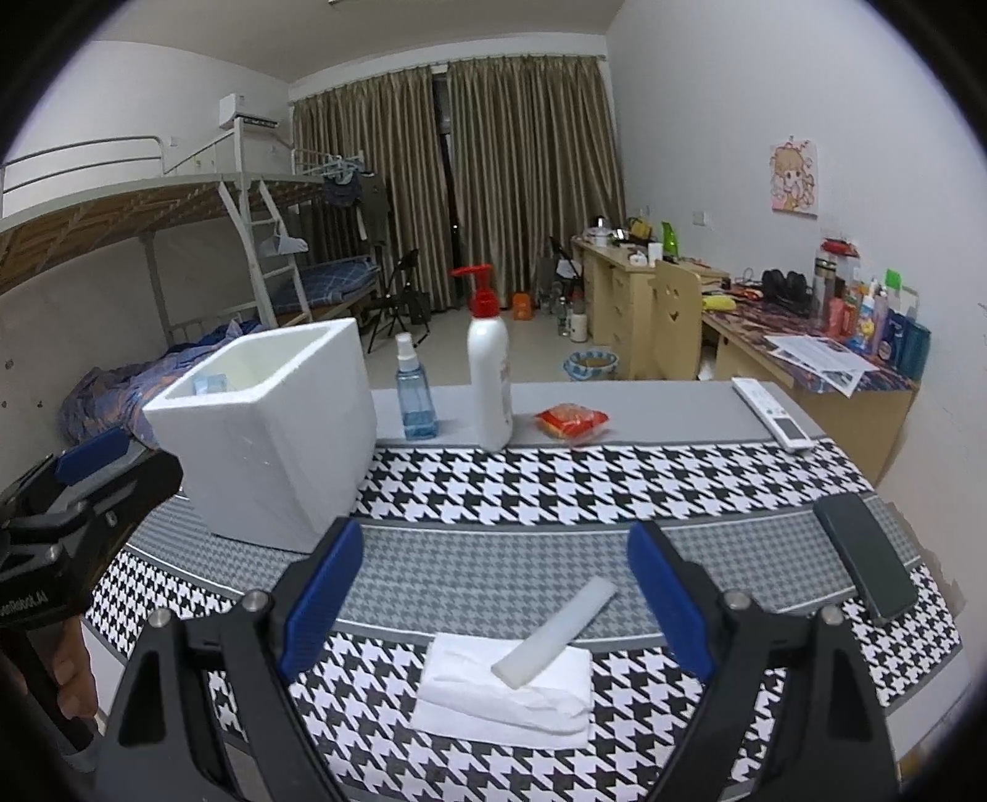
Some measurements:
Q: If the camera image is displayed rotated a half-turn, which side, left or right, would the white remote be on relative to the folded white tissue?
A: left
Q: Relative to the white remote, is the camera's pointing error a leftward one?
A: yes
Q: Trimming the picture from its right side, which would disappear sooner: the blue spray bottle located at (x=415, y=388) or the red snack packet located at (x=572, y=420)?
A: the red snack packet
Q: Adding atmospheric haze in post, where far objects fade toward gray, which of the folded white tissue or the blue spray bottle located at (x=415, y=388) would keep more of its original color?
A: the folded white tissue
